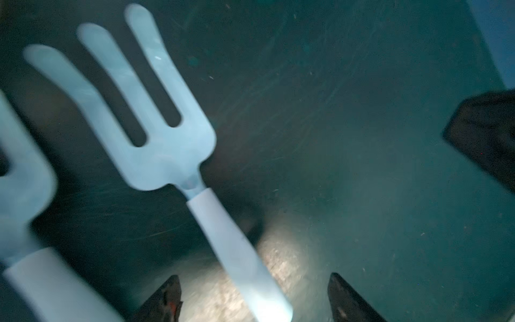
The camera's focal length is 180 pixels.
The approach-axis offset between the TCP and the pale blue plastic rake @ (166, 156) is 55 mm.
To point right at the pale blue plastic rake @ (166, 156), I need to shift 63 mm to the left and 37 mm up.
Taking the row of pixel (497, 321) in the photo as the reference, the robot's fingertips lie above it.
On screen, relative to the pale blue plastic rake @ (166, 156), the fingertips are lower.
